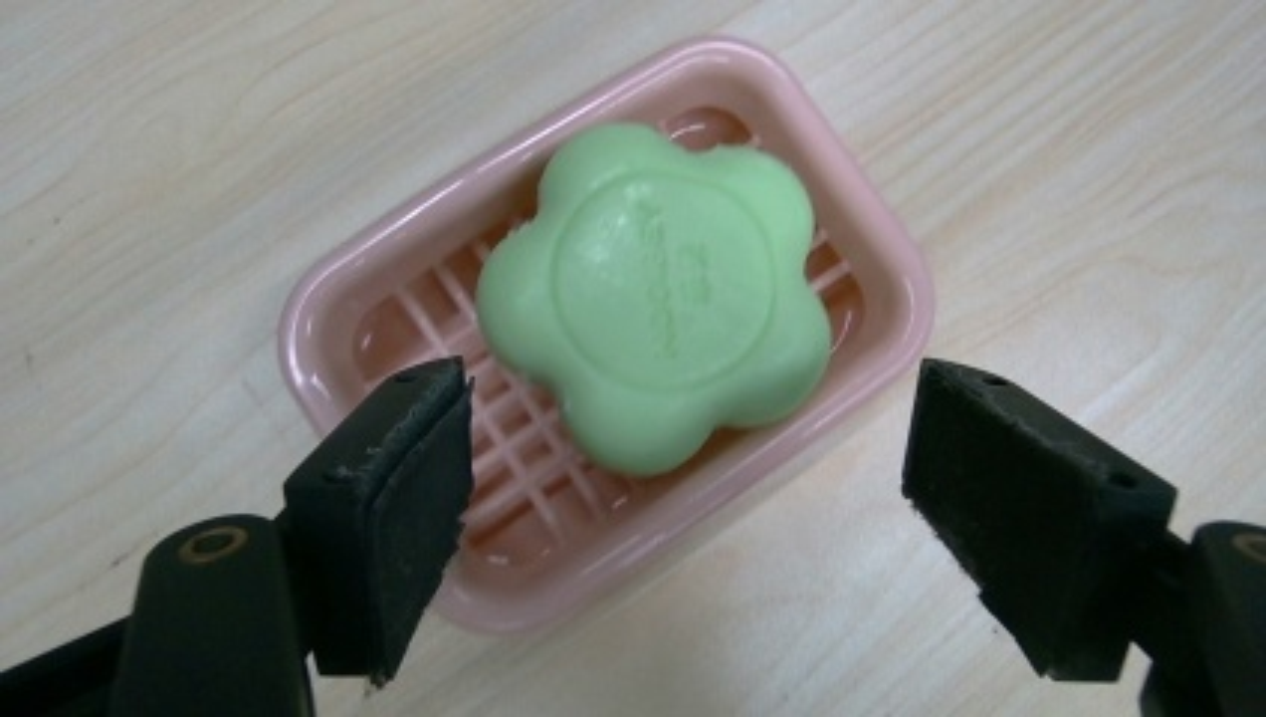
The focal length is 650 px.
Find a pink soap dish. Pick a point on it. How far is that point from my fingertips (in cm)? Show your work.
Where the fingertips would meet: at (692, 395), depth ≈ 11.2 cm
Pink soap dish: at (365, 321), depth ≈ 14.0 cm
Ahead = object depth - fingertip depth = 14.0 - 11.2 = 2.8 cm
Right of the fingertips ≈ -6.8 cm
Down from the fingertips ≈ -1.5 cm
Straight-line distance = √(ahead² + right² + down²) = √(2.8² + (-6.8)² + (-1.5)²) = 7.5 cm
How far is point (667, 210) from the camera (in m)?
0.112
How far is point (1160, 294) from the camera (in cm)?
17.0
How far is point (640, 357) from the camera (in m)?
0.110
